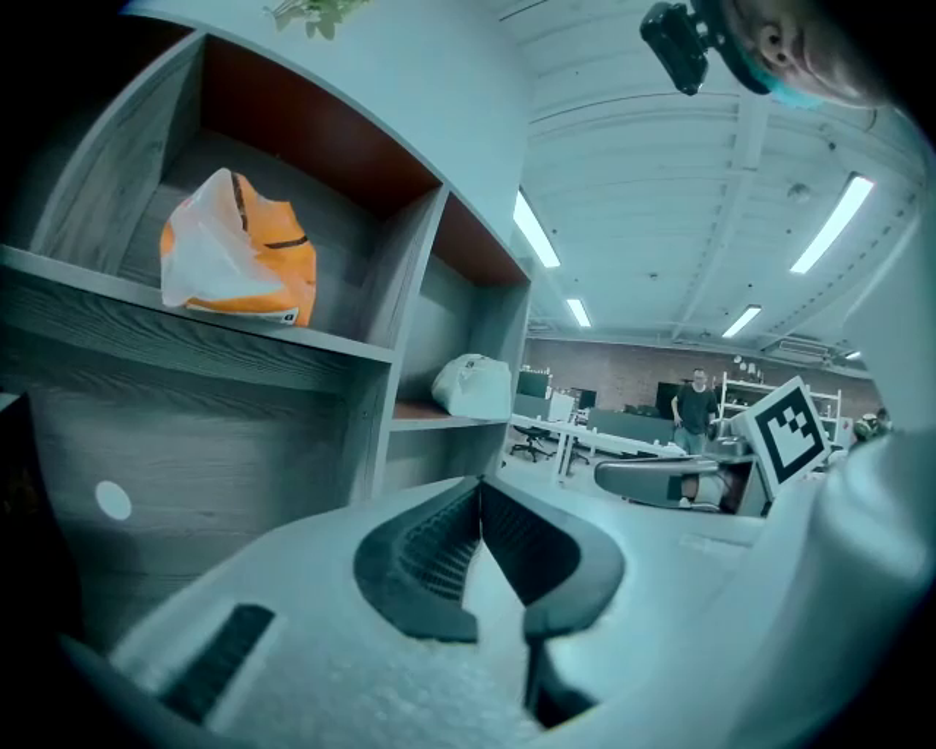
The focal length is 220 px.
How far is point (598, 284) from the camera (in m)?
3.004
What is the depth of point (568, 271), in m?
2.910
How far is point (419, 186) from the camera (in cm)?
21.6
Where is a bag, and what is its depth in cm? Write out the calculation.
Position in the image: (471, 386)
Endpoints: (469, 417), (476, 354)
Size in the image = sqrt((476 - 469)**2 + (417 - 354)**2) = 63 px
Physical size ~ 9.1 cm
Depth = focal length * physical size / size in the image = 220 * 9.1 / 63 = 31.8 cm
